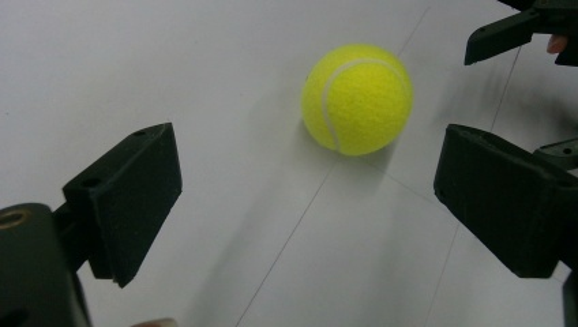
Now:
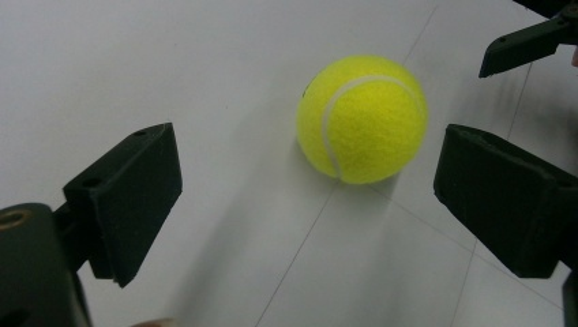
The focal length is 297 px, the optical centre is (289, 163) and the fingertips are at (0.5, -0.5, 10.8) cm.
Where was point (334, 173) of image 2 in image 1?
[333, 145]
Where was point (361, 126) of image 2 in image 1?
[354, 99]
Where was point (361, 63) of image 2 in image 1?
[355, 49]
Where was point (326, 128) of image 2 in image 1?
[325, 103]
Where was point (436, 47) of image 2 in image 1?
[428, 43]
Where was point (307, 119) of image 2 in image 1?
[309, 97]
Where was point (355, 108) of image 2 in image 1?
[348, 84]
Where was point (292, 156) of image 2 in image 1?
[297, 133]
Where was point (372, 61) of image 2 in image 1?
[364, 47]
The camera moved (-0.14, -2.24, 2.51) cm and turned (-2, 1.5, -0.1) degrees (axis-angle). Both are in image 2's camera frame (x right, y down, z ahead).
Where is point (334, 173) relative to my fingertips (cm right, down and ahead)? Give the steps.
In image 1: (333, 145)
Lens distortion: small
Without the rotation = (333, 145) rotated by (2, -1.5, 0.1) degrees = (325, 135)
Disparity in y = 135 − 173 = -38 px
Pixels from centre = 135 − 163 = -28 px
Depth = (focal length × move down − pixels from centre × move ahead) ÷ disparity = (297 × (-2.24) − (-28) × 2.51) ÷ (-38) = (-665.28 − (-70.28)) ÷ (-38) = -595 ÷ (-38) = 15.7 cm
Right of the camera = (x − centre x) × depth ÷ focal length = (334 − 289) × 15.7 ÷ 297 = 2.4 cm
Down from the camera = (y − centre y) × depth ÷ focal length = (173 − 163) × 15.7 ÷ 297 = 0.5 cm
Offset = (right, down, depth) − fingertips = (2.4, 0.5, 15.7) − (0.5, -0.5, 10.8) = (1.9, 1.0, 4.9) cm
Would closing now pinch that exact spot? no
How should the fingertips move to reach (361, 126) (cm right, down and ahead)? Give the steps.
In image 1: (354, 99)
Lens distortion: small
Without the rotation = (354, 99) rotated by (2, -1.5, 0.1) degrees = (347, 89)
Disparity in y = 89 − 126 = -37 px
Pixels from centre = 89 − 163 = -74 px
Depth = (focal length × move down − pixels from centre × move ahead) ÷ disparity = (297 × (-2.24) − (-74) × 2.51) ÷ (-37) = (-665.28 − (-185.74)) ÷ (-37) = -479.54 ÷ (-37) = 13.0 cm
Right of the camera = (x − centre x) × depth ÷ focal length = (361 − 289) × 13.0 ÷ 297 = 3.2 cm
Down from the camera = (y − centre y) × depth ÷ focal length = (126 − 163) × 13.0 ÷ 297 = -1.6 cm
Offset = (right, down, depth) − fingertips = (3.2, -1.6, 13.0) − (0.5, -0.5, 10.8) = (2.7, -1.1, 2.2) cm
Would closing now pinch that exact spot? no
